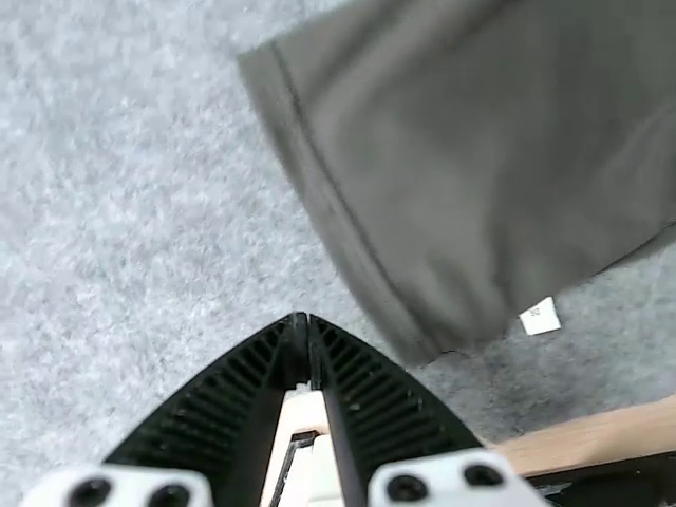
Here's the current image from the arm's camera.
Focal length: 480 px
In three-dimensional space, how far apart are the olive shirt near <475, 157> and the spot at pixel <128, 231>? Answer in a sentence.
The olive shirt near <475, 157> and the spot at pixel <128, 231> are 169 mm apart.
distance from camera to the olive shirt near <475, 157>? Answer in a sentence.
The distance from the camera to the olive shirt near <475, 157> is 218 mm.
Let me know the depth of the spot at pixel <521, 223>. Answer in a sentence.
The estimated depth of the spot at pixel <521, 223> from the camera is 222 mm.
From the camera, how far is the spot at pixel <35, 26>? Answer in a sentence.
The spot at pixel <35, 26> has a depth from the camera of 219 mm.
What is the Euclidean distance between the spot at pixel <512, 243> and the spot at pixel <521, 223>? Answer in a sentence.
Between the spot at pixel <512, 243> and the spot at pixel <521, 223>, the distance is 10 mm.
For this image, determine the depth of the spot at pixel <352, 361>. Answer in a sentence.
Along the camera's viewing axis, the spot at pixel <352, 361> is 108 mm out.
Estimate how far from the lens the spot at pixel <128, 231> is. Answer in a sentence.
The camera's distance to the spot at pixel <128, 231> comes out to 237 mm.
